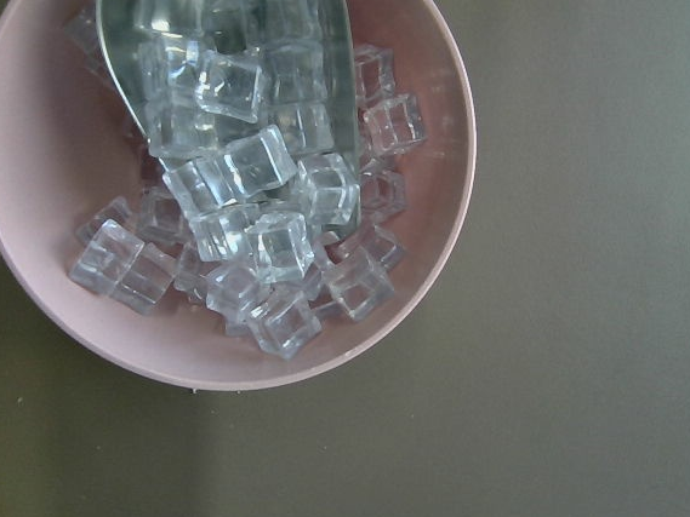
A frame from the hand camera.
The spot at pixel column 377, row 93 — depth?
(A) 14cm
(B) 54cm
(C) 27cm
C

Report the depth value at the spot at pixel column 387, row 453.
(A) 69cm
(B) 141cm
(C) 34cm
C

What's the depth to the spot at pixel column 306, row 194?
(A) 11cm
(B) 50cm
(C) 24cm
C

